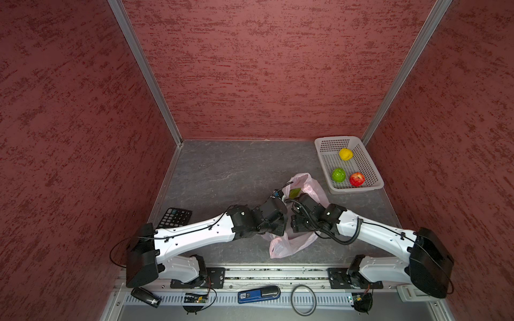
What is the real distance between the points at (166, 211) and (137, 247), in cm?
48.5
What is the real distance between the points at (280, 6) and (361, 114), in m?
0.714
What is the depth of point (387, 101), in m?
1.035
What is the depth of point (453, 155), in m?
0.688
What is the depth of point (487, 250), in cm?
58.3
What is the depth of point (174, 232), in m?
0.445
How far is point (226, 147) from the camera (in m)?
1.213
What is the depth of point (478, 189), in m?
0.609
